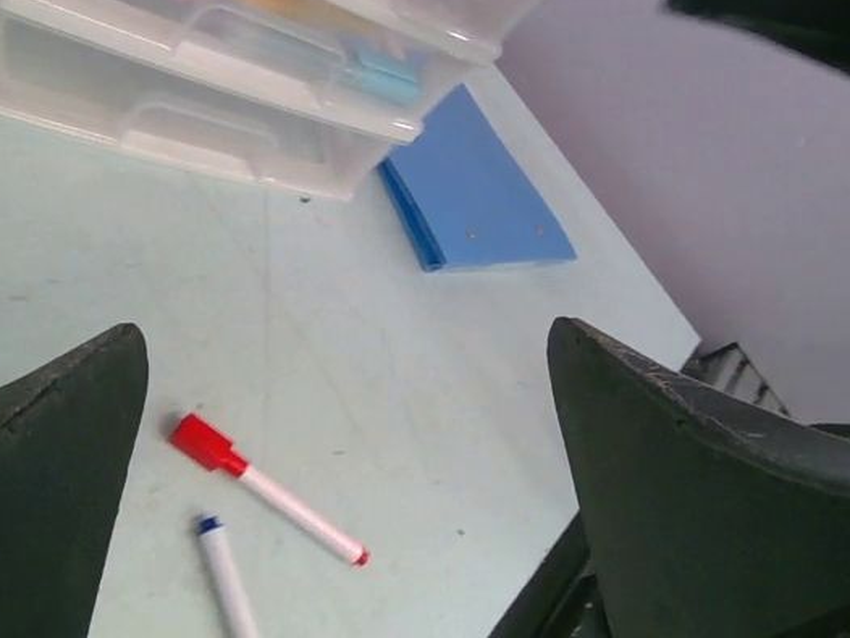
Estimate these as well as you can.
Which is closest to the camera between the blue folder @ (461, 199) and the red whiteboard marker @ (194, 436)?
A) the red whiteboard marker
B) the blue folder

A

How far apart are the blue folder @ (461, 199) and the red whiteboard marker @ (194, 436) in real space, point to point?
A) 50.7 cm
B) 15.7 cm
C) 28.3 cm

C

